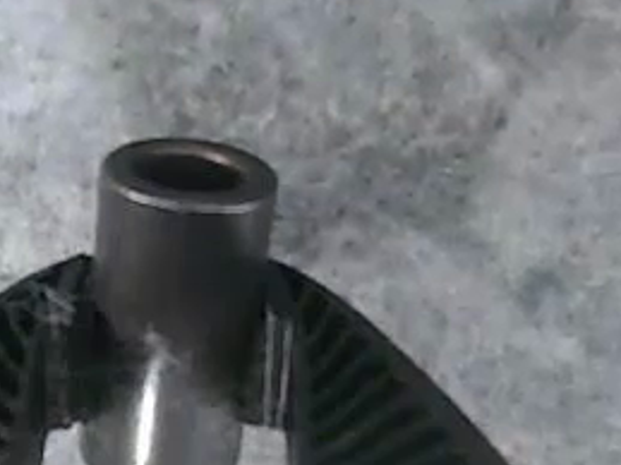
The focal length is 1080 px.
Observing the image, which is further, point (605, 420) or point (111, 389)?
point (605, 420)

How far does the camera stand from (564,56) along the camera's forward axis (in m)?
0.12

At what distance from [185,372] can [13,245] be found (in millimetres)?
35

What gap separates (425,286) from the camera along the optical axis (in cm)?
14.0

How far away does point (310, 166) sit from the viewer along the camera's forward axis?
131 mm

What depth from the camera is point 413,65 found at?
124 millimetres

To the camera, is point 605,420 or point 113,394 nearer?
point 113,394

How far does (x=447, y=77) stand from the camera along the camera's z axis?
12.5cm

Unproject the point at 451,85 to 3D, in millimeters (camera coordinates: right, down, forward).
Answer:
(16, -17, 125)

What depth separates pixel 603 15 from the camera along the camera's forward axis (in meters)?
0.12

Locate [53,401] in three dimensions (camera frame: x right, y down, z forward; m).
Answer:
(-0.027, 0.018, 0.113)

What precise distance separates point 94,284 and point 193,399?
0.63 inches

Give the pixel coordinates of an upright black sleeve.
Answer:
[181,238]

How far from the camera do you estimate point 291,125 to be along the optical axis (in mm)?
128

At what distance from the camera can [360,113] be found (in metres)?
0.13
